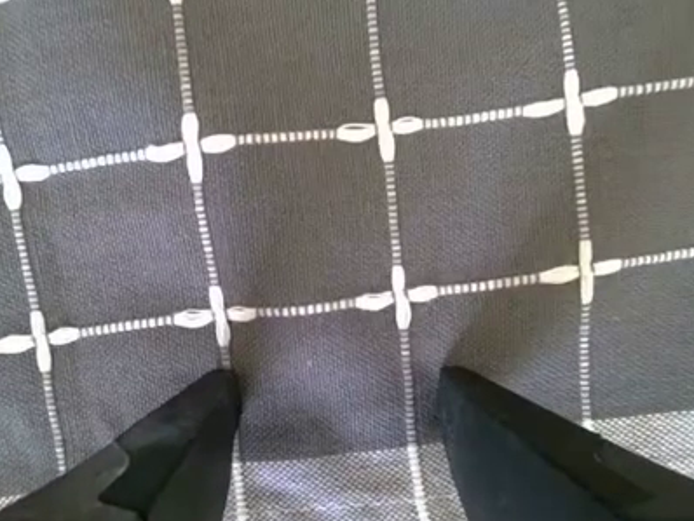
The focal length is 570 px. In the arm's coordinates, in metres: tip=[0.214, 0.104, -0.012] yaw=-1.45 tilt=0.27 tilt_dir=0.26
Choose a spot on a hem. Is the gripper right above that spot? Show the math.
Hem: at (321, 483)
Going straight down, the gripper lands at: (337, 402)
Gap right in the picture ≈ -0.003 m
Gap up in the picture ≈ -0.016 m
Picture right, in the arm's axes = (cos(yaw), sin(yaw)) = (cos(-1.45), sin(-1.45)) = (0.121, -0.993)
Picture up, in the arm's axes = (-sin(yaw), cos(yaw)) = (0.993, 0.121)
Move = gap right * picture right + gap up * picture up = -0.003 * (0.121, -0.993) + (-0.016) * (0.993, 0.121) = (-0.016, 0.001) m
Target = tip + move = (0.214, 0.104) + (-0.016, 0.001) = (0.198, 0.105) m
Length of the move = sqrt((-0.016)^2 + 0.001^2) = 0.016 m
Lined up (within 0.02 m)? 0.016 < 0.02, so yes
